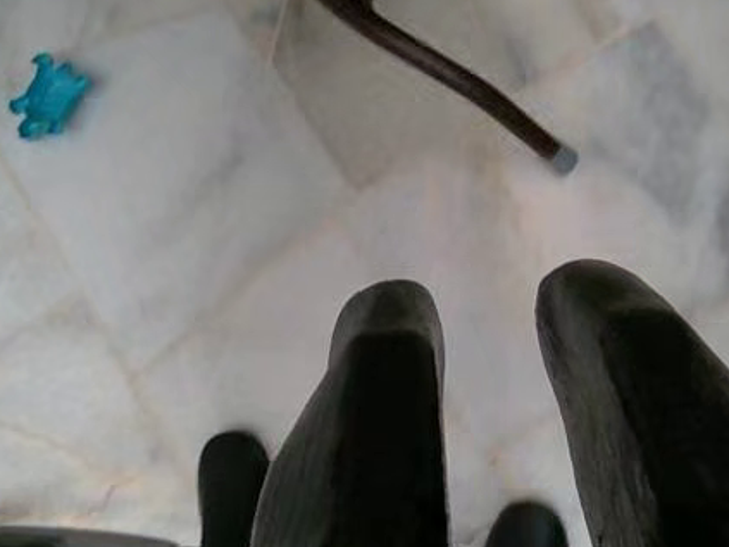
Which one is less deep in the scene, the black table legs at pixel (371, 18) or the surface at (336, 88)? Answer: The black table legs at pixel (371, 18).
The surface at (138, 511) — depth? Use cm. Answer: Roughly 67.4 cm.
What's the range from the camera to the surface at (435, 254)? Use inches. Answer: Roughly 26.0 in.
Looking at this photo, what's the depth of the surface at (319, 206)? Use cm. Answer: Roughly 68.8 cm.
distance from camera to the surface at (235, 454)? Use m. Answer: Roughly 0.658 m.
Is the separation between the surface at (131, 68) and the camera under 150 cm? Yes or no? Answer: Yes.
